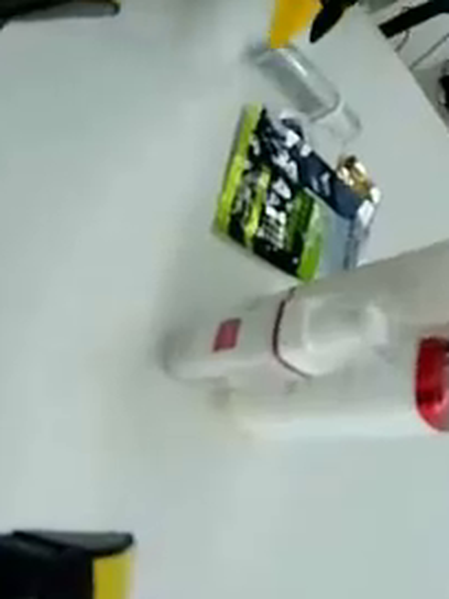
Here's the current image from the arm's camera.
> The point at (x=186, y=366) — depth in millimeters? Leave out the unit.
222
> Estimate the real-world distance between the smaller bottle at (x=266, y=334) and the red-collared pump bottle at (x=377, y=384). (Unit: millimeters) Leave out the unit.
52
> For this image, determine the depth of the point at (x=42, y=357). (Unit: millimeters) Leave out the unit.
194
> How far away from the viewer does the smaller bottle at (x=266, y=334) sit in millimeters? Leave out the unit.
184
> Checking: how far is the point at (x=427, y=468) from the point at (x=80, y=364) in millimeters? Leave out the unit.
353
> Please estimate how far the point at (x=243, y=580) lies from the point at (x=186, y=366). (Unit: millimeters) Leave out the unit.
132
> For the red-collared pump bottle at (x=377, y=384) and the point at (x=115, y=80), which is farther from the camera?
point at (x=115, y=80)
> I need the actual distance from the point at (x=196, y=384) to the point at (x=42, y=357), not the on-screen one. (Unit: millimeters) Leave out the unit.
88
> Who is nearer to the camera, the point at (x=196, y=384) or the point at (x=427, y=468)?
point at (x=196, y=384)
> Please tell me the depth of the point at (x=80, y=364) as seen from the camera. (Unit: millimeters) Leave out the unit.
206
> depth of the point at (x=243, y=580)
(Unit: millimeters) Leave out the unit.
233
